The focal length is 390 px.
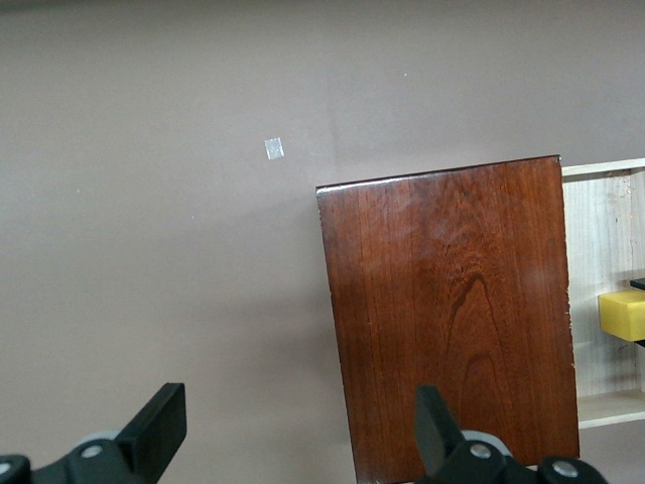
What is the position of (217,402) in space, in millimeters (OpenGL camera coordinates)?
(-180, -259, -644)

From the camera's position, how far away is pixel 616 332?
1.626 feet

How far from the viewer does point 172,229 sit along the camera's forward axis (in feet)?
2.013

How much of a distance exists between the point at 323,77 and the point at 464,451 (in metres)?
0.579

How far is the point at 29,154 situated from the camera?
600 mm

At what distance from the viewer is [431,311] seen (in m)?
0.417

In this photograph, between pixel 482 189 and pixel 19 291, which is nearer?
pixel 482 189

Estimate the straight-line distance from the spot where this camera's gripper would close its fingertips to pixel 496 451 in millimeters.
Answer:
83

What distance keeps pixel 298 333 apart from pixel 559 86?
0.559m

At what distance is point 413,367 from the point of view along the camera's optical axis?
424 mm

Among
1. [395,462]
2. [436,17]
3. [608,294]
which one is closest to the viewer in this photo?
[395,462]

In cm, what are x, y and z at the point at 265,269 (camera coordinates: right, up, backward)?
(-9.5, -3.7, -62.1)

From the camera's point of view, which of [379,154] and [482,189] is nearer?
[482,189]

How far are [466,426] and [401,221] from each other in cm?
24.1

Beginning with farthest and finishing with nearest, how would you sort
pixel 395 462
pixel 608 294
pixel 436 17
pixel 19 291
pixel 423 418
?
pixel 19 291 → pixel 436 17 → pixel 608 294 → pixel 395 462 → pixel 423 418

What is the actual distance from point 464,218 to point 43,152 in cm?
62.3

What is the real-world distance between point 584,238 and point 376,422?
1.175 feet

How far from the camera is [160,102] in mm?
592

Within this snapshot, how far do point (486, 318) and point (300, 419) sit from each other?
0.378 meters

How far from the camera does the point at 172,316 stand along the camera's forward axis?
0.629 meters

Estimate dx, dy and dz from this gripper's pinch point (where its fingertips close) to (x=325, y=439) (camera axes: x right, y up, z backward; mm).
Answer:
(9, -261, -487)

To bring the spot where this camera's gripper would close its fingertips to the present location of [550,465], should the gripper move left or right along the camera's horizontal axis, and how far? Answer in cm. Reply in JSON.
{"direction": "right", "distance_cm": 6.6}

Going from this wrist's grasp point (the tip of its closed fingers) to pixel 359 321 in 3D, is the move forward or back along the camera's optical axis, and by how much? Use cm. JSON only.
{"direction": "forward", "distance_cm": 25.3}

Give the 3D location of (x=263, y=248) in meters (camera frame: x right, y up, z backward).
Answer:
(-0.098, -0.003, -0.618)

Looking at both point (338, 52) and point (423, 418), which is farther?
point (338, 52)

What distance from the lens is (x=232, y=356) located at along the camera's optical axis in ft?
2.087

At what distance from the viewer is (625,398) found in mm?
517
